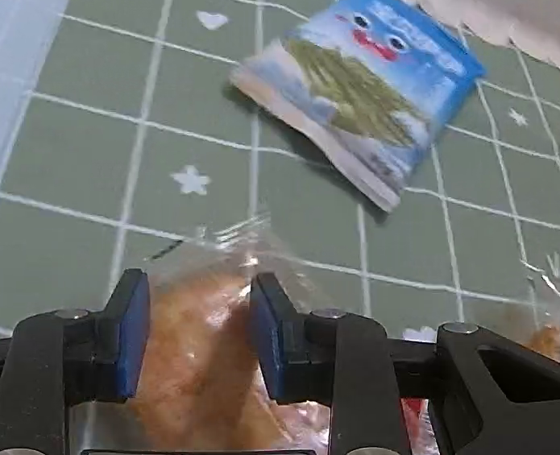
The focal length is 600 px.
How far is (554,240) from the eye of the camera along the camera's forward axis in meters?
0.30

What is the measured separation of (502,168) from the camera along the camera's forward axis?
0.31 m

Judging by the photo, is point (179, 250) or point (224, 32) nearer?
point (179, 250)

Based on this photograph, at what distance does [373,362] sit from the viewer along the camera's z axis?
0.09 metres

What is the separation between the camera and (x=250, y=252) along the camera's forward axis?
0.723ft

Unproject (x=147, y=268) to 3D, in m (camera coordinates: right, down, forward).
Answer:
(-0.044, 0.014, 0.202)

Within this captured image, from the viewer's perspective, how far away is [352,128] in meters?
0.25

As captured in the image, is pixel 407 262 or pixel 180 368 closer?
pixel 180 368

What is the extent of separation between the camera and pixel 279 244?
0.748ft

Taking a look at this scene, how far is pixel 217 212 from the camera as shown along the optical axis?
8.85 inches

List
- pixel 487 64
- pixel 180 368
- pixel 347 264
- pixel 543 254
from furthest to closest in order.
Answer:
pixel 487 64, pixel 543 254, pixel 347 264, pixel 180 368

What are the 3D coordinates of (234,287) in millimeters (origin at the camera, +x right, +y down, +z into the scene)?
(-11, 15, 152)

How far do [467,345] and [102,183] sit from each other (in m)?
0.16

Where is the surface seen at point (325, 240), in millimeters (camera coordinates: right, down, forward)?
(18, 5, 238)

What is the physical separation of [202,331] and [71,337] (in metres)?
0.05

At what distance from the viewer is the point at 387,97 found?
272 millimetres

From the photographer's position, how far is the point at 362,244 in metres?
0.24

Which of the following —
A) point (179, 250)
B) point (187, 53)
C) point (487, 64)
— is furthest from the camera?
point (487, 64)

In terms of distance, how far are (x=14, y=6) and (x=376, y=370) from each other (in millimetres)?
232

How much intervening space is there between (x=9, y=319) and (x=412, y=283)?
0.15 meters

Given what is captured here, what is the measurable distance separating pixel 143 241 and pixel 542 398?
0.15 metres

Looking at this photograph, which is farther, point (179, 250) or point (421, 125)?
point (421, 125)

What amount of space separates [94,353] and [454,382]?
2.26 inches
